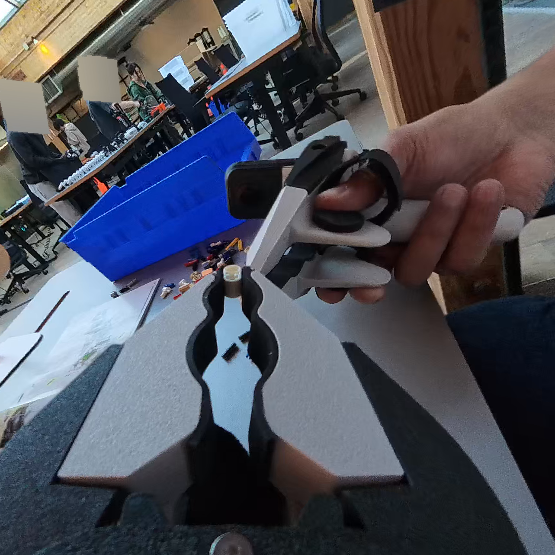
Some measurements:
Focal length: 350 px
Depth check: which is nearer the camera, the surface at (544,138) or the surface at (222,194)?
[A] the surface at (222,194)
[B] the surface at (544,138)
Answer:
B
At what distance from the camera does the surface at (114,147) appear?
[A] 750.3 centimeters
[B] 3210.3 centimeters
[C] 1552.0 centimeters
[D] 362.7 centimeters
Answer:
D
In this picture, how far from the camera is the surface at (318,217)?
[A] 9.5 centimeters
[B] 18.4 centimeters
Answer:
B
how far is the surface at (521,527) from the surface at (222,194) in real life
[A] 42.1 centimeters
[B] 21.3 centimeters
[C] 83.4 centimeters
[D] 164.9 centimeters
Answer:
A
In this picture, how far from the camera is the surface at (268,288)?
[A] 8.4 centimeters
[B] 25.7 centimeters
[C] 12.2 centimeters
[D] 17.7 centimeters
Answer:
C
how far between the surface at (120,297) and the surface at (114,147)
[A] 49.3 centimeters
[B] 96.8 centimeters
[C] 373.3 centimeters
[D] 190.1 centimeters
Answer:
C
